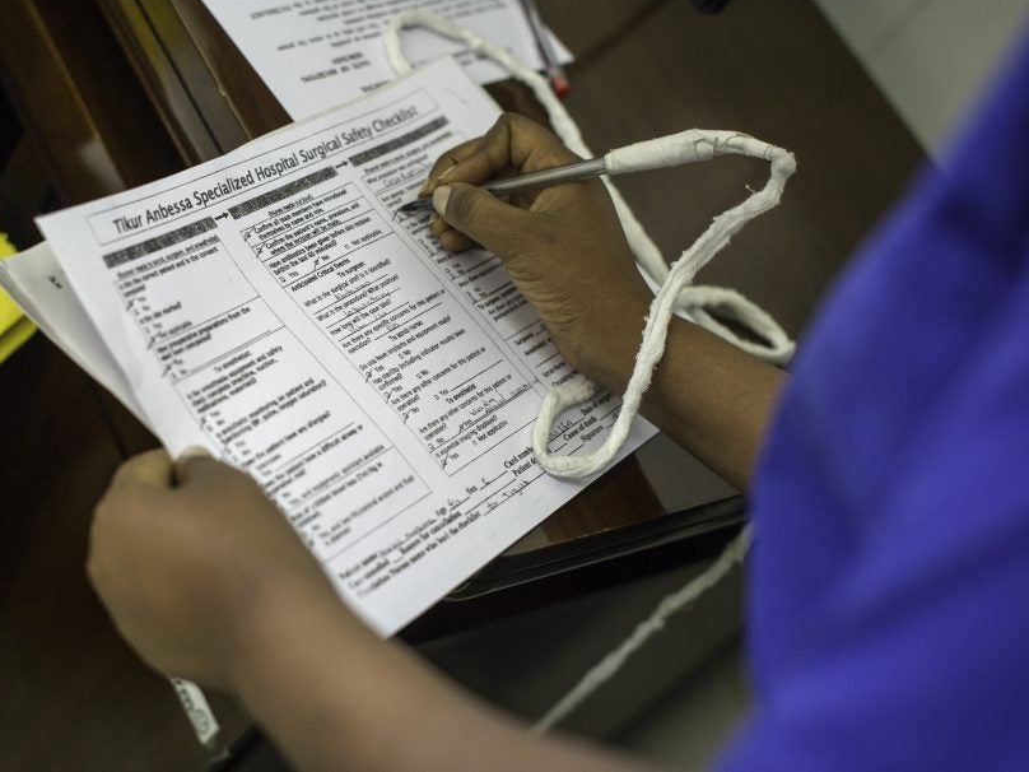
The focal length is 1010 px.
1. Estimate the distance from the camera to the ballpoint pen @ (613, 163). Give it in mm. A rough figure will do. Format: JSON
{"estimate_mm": 470}
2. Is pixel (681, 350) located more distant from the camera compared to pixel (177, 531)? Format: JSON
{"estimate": true}
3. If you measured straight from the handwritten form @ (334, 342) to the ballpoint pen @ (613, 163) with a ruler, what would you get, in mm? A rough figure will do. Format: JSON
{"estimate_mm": 155}
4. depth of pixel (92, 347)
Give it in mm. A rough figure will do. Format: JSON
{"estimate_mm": 436}
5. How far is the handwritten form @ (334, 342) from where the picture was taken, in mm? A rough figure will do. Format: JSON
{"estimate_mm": 473}
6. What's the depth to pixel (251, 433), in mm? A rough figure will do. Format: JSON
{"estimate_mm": 439}
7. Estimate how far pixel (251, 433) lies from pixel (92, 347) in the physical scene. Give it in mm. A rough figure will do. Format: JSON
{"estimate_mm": 78}
